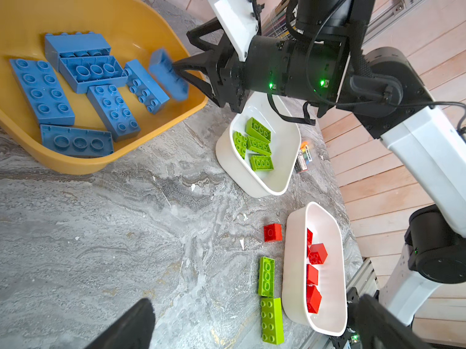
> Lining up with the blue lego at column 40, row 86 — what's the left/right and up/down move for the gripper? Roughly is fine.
Shift 227 millimetres to the left and 82 millimetres up.
